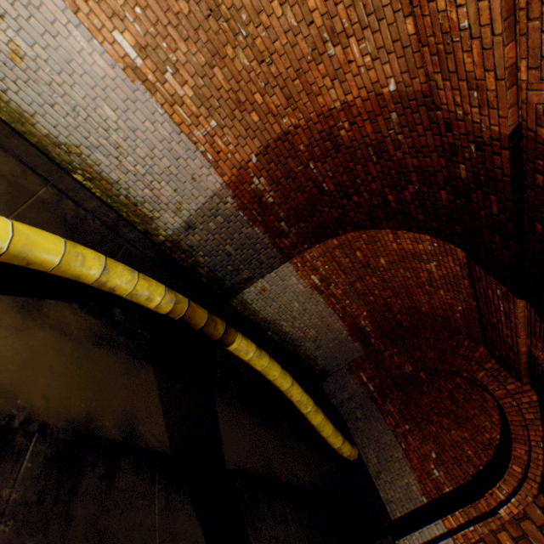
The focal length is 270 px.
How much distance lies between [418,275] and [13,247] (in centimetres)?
655

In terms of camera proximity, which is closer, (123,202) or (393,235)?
(123,202)

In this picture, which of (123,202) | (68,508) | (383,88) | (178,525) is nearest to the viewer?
(68,508)

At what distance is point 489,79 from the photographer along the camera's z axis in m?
2.15

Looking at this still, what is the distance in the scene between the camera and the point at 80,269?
3.11 meters

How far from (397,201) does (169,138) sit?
147 inches

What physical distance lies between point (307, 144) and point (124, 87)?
2619 millimetres

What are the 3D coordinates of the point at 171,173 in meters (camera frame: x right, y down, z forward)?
(-1.59, -1.55, 4.30)

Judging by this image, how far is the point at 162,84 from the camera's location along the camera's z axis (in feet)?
12.0

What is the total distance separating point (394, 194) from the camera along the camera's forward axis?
4.44m

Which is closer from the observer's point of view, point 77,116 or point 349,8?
point 349,8

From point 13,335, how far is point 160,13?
3935 millimetres

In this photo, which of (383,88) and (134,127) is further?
(134,127)

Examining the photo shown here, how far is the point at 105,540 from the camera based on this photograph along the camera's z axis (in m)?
2.14

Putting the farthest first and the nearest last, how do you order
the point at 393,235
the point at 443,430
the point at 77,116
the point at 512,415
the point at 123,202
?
1. the point at 443,430
2. the point at 512,415
3. the point at 393,235
4. the point at 123,202
5. the point at 77,116

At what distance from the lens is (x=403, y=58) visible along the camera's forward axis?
2.83 m

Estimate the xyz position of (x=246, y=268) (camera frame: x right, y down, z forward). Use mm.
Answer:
(-539, -79, 5652)

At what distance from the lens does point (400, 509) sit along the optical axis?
6438 millimetres

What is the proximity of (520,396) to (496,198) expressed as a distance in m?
5.45

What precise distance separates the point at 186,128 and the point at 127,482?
4341mm

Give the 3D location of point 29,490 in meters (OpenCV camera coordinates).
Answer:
(-1.78, 1.60, 1.99)

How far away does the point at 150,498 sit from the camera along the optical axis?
2.67m

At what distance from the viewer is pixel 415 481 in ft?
21.6
